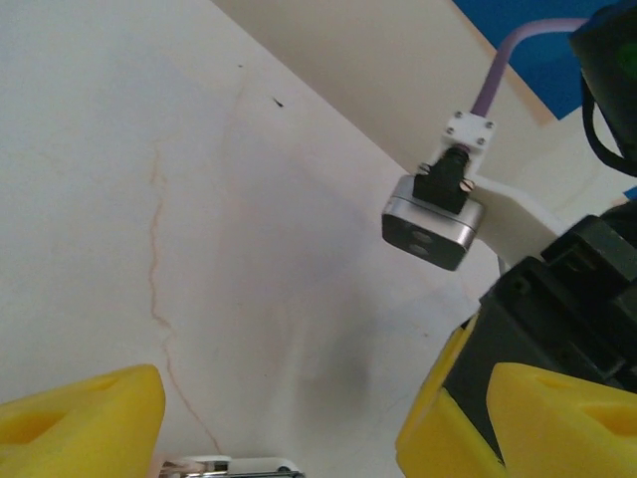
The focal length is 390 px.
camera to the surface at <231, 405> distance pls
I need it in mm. 177
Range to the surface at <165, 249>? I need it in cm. 19.4
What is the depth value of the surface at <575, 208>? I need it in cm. 46.1
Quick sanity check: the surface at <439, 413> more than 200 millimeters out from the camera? No
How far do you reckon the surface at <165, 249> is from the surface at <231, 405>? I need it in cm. 8.1
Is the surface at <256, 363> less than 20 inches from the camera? Yes
